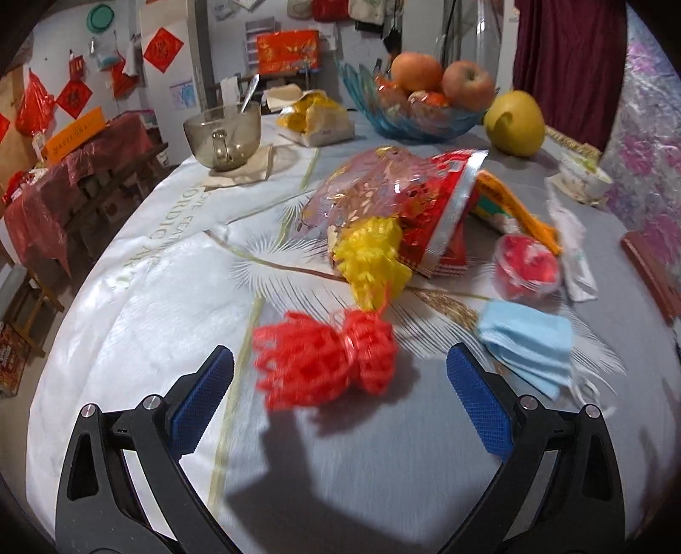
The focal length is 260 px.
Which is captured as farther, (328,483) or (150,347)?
(150,347)

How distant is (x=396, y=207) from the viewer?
14.1 centimetres

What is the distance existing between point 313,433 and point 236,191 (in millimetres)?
249

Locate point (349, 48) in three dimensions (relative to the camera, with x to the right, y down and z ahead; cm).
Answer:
(7.7, -210.7, 176.8)

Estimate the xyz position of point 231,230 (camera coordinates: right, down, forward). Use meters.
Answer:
(-0.097, -0.039, 0.216)

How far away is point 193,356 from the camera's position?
0.136 m

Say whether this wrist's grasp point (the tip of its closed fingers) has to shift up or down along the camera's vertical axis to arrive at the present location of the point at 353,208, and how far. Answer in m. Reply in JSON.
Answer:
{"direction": "up", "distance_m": 0.073}

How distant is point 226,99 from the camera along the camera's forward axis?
1592 millimetres

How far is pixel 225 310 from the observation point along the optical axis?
0.525 feet

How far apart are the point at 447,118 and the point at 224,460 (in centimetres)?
44.9

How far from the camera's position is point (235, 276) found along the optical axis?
0.180 metres

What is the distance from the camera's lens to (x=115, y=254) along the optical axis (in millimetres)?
200

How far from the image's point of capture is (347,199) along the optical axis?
0.150 m

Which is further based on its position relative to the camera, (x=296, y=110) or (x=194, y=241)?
(x=296, y=110)

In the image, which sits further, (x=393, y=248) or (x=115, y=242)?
(x=115, y=242)

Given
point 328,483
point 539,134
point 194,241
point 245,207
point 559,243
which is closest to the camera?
point 328,483

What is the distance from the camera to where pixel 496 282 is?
0.167m

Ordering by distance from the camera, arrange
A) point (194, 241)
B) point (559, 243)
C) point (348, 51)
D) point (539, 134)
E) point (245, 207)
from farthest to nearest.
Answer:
point (348, 51) > point (539, 134) > point (245, 207) > point (194, 241) > point (559, 243)

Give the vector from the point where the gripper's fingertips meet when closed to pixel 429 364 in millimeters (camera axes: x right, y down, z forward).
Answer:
(50, 16, 5)

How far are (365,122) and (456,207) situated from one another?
38.4cm

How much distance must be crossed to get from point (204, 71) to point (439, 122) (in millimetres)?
2479

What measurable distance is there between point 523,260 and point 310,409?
0.168 meters

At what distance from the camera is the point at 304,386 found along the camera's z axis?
0.102 m

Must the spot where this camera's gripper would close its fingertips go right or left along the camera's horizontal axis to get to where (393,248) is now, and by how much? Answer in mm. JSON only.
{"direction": "right", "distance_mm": 29}

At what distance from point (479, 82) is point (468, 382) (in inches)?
14.79

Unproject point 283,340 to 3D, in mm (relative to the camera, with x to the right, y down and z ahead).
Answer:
(-26, 29, 112)

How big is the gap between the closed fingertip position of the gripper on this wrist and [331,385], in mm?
28
